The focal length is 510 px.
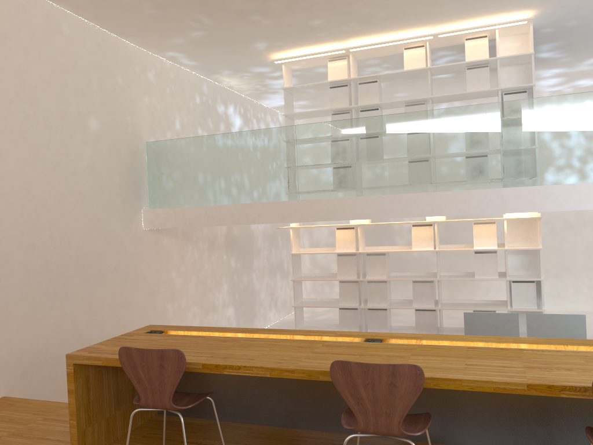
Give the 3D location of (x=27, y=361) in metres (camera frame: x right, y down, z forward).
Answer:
(-2.23, 1.15, 4.26)

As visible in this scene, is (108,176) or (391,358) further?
(108,176)

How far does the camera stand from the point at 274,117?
955 centimetres

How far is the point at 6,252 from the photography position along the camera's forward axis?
4.11 m

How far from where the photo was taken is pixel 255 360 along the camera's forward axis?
2528mm

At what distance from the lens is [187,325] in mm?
6538

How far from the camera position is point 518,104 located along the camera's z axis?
4.50 m

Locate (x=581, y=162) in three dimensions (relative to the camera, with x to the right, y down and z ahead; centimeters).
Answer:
(241, -51, 435)

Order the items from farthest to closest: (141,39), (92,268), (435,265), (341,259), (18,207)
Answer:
(435,265) > (341,259) > (141,39) > (92,268) > (18,207)

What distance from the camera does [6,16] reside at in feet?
13.8

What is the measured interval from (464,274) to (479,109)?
2.20 metres

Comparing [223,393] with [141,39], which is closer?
[223,393]

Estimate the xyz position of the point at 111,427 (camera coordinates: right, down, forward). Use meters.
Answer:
(-1.11, 1.22, 3.07)

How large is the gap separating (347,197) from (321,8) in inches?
72.6

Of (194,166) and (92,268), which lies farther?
(194,166)

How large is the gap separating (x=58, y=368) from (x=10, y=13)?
305cm

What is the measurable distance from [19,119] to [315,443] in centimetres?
349

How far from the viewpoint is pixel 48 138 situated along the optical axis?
456 centimetres

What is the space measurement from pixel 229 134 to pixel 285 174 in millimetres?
772

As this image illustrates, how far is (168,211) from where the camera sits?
18.5 feet

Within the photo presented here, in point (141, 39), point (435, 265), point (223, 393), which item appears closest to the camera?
point (223, 393)

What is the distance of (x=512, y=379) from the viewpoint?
2069 mm

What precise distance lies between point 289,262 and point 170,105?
14.7ft
